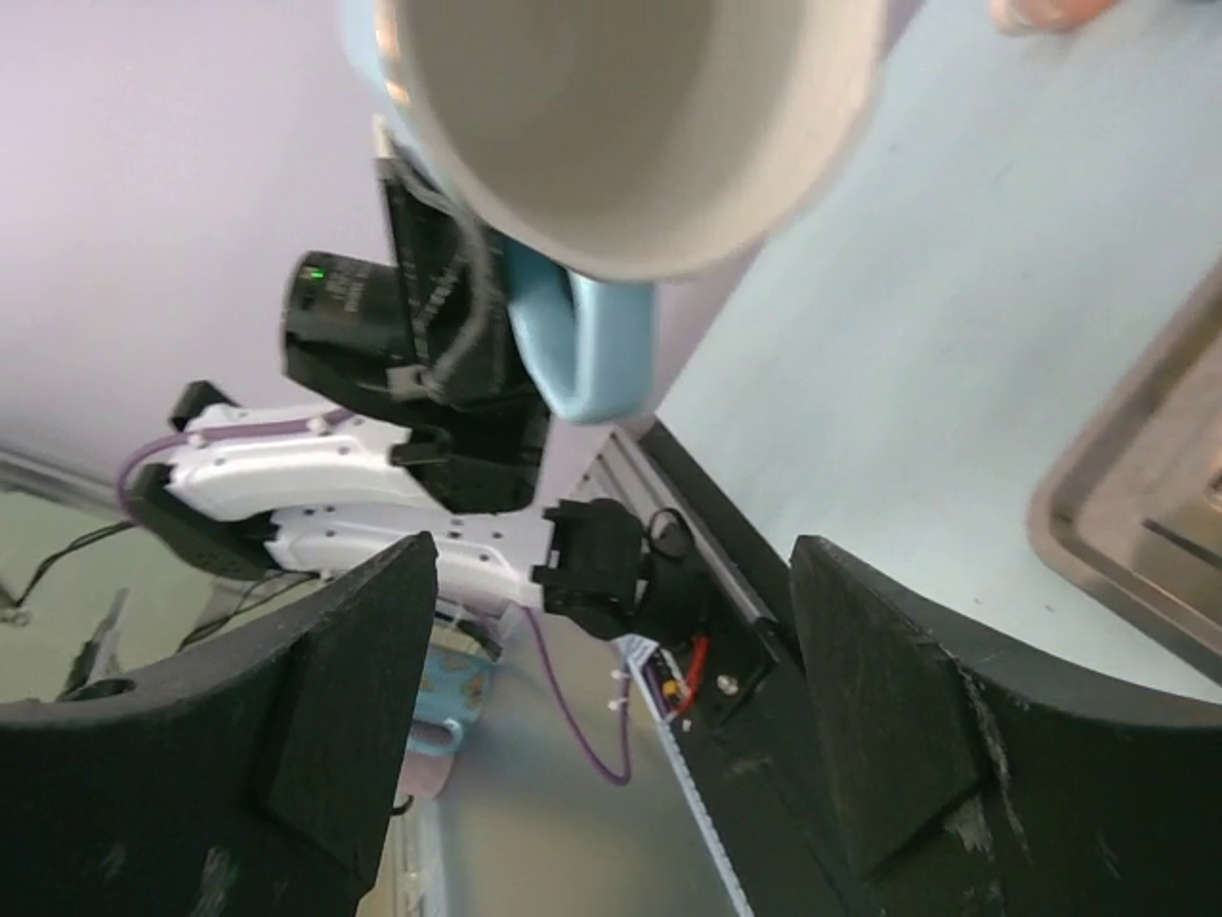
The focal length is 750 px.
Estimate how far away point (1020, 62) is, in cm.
56.0
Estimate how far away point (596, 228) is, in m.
0.12
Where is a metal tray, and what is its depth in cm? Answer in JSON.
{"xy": [1127, 514], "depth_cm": 36.4}
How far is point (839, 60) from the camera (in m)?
0.12
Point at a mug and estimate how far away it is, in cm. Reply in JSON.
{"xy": [455, 677], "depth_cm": 85.3}
